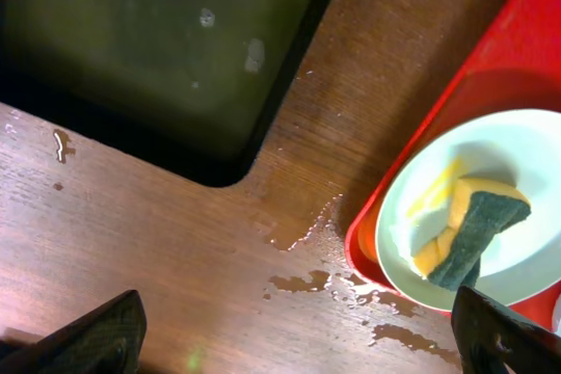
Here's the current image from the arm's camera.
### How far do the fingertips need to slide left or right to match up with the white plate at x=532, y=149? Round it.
Right 18 centimeters.

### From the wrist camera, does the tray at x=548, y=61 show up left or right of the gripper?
Right.

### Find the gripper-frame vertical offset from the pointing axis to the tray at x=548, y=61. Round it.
Up 5 centimeters.

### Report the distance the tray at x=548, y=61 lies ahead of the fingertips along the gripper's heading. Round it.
Approximately 18 centimeters.

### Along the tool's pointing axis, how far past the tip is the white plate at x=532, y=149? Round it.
Approximately 17 centimeters.

